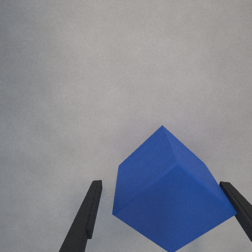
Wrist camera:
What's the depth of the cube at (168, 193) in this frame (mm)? 83
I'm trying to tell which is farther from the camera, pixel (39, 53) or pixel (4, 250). pixel (4, 250)
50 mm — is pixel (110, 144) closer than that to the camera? no
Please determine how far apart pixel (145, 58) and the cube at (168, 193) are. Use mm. 75
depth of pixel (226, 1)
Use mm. 90
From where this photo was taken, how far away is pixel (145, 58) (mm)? 102
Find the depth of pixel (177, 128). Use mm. 118
